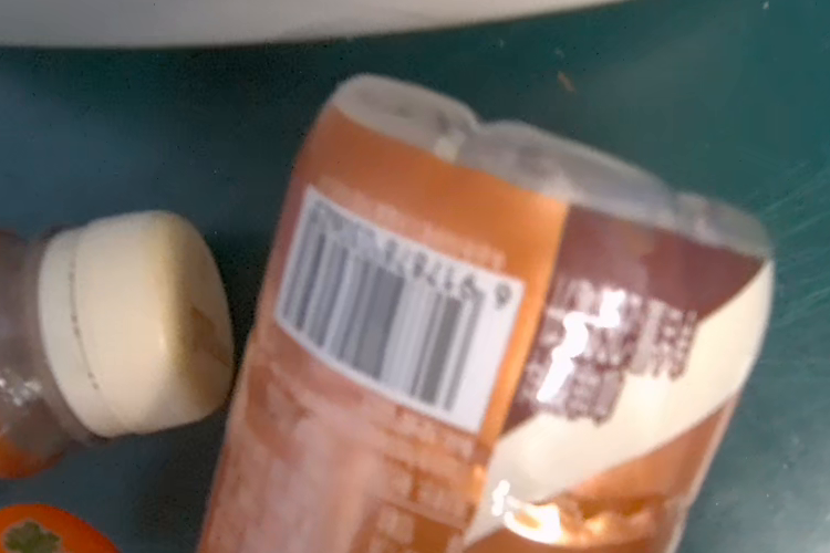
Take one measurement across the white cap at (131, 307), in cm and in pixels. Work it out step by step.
Actual size ≈ 3.0 cm
Endpoints: (115, 217), (154, 429)
Size in the image = √((154 − 115)² + (429 − 217)²) = 216 px
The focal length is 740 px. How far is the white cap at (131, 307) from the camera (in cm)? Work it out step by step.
Distance from the camera = focal length × actual size / size in the image = 740 × 3.0 / 216 = 10.3 cm
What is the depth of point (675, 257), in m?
0.070
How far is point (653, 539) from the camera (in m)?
0.077
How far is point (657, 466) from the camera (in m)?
0.073
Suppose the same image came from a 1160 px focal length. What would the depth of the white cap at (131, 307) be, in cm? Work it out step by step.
Distance from the camera = focal length × actual size / size in the image = 1160 × 3.0 / 216 = 16.1 cm
